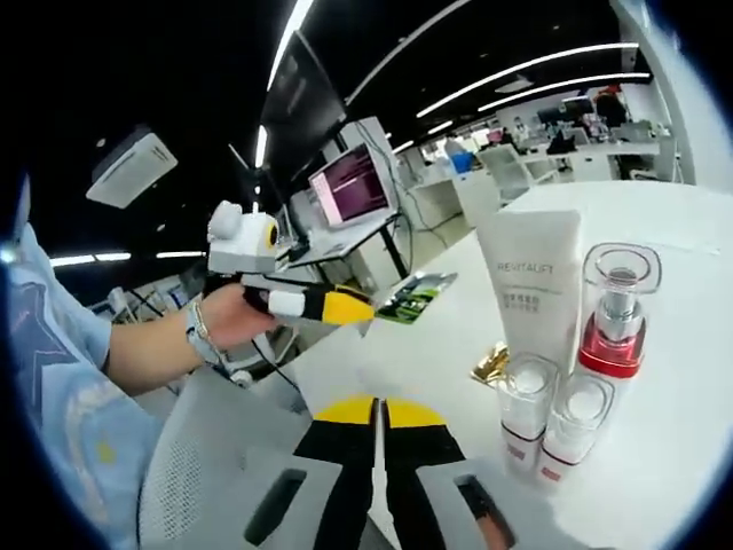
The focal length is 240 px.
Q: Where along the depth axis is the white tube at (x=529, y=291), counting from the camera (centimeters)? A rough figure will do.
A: 11 cm.
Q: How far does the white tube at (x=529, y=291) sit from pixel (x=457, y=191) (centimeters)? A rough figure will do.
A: 301 cm.
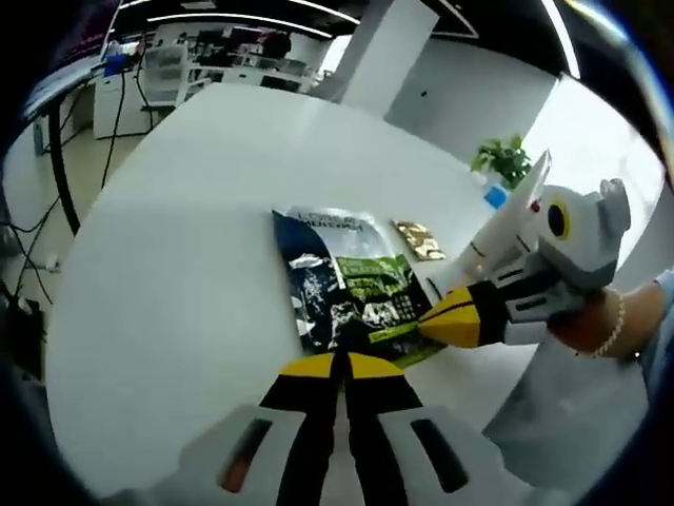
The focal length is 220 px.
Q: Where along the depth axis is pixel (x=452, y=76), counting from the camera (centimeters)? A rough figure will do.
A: 219 cm.
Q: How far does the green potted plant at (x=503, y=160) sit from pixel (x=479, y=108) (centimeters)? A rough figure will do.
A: 207 cm.
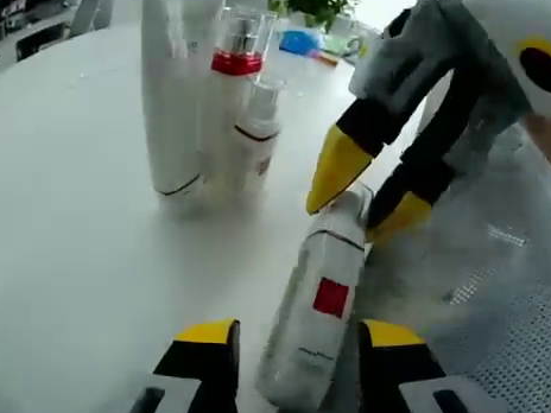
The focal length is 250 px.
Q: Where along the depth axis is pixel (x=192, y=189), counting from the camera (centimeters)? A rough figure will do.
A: 20 cm.
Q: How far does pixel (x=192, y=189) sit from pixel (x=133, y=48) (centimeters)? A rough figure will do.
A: 60 cm.
